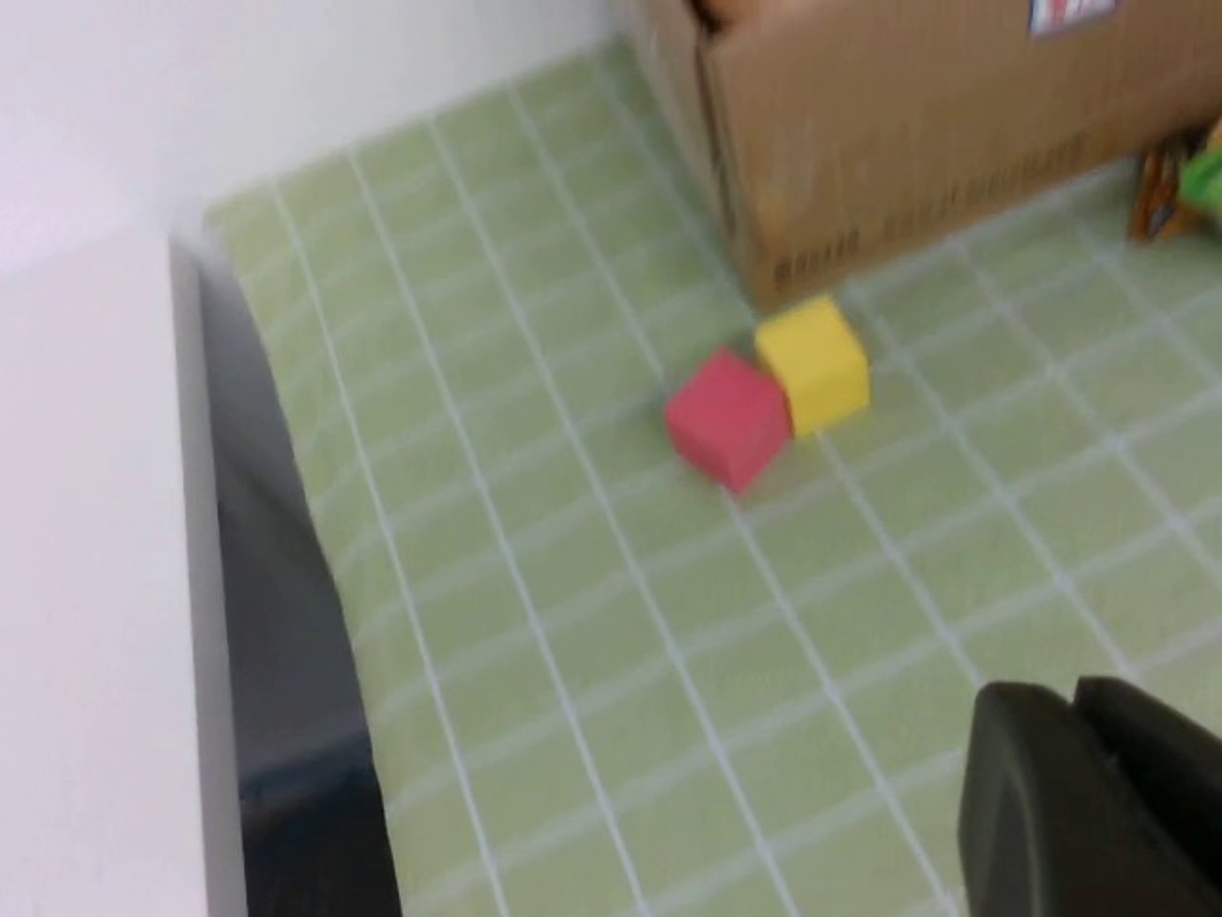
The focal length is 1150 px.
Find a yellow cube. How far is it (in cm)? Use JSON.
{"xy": [808, 344], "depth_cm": 47.7}
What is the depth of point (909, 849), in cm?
40.4
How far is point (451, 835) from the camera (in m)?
0.447
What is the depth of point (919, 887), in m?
0.397
